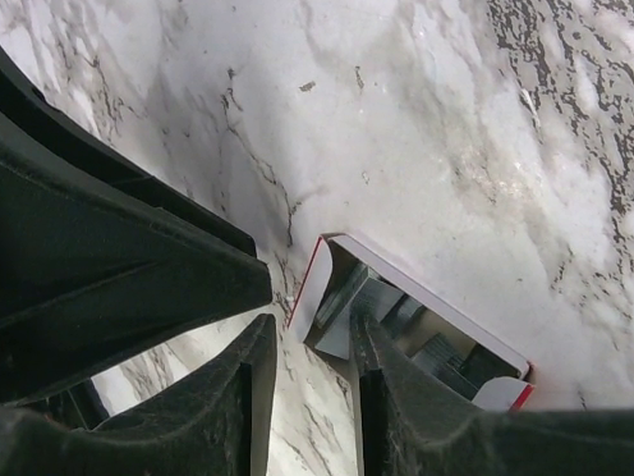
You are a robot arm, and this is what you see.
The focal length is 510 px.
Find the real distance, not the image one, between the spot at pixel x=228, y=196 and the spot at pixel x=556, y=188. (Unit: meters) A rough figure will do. 0.12 meters.
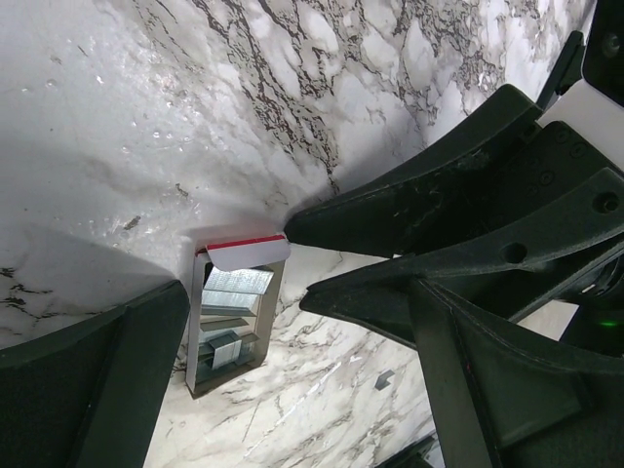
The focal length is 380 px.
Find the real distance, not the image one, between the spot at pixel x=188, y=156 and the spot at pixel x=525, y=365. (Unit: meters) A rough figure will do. 0.11 meters.
